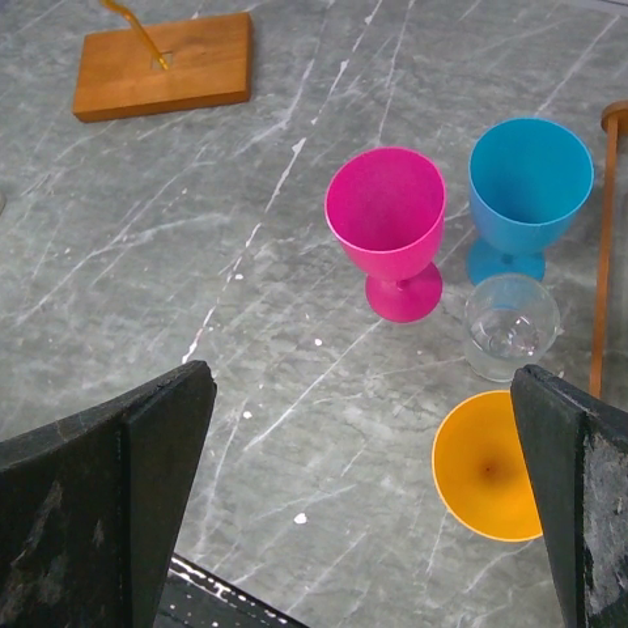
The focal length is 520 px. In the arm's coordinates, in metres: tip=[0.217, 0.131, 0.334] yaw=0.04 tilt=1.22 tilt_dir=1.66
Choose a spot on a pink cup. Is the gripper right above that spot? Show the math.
Pink cup: at (385, 196)
Spot straight below the gripper: (423, 448)
Error right in the image ≈ -0.020 m
Error up in the image ≈ 0.179 m
Image right, in the arm's axes = (cos(yaw), sin(yaw)) = (cos(0.04), sin(0.04)) = (0.999, 0.040)
Image up, in the arm's axes = (-sin(yaw), cos(yaw)) = (-0.040, 0.999)
Move = error right × image right + error up × image up = -0.020 × (0.999, 0.040) + 0.179 × (-0.040, 0.999) = (-0.027, 0.178) m
Target = tip + move = (0.217, 0.131) + (-0.027, 0.178) = (0.190, 0.309) m
Distance to move = √((-0.027)² + 0.178²) = 0.180 m
Lined up (within 0.02 m)? 0.180 ≥ 0.02, so no
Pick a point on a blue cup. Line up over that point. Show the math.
Blue cup: at (533, 175)
Spot straight below the gripper: (423, 448)
Error right in the image ≈ 0.095 m
Error up in the image ≈ 0.197 m
Image right, in the arm's axes = (cos(yaw), sin(yaw)) = (cos(0.04), sin(0.04)) = (0.999, 0.040)
Image up, in the arm's axes = (-sin(yaw), cos(yaw)) = (-0.040, 0.999)
Move = error right × image right + error up × image up = 0.095 × (0.999, 0.040) + 0.197 × (-0.040, 0.999) = (0.087, 0.201) m
Target = tip + move = (0.217, 0.131) + (0.087, 0.201) = (0.304, 0.332) m
Distance to move = √(0.087² + 0.201²) = 0.219 m
Lined up before the move (within 0.02 m)? 0.219 ≥ 0.02, so no
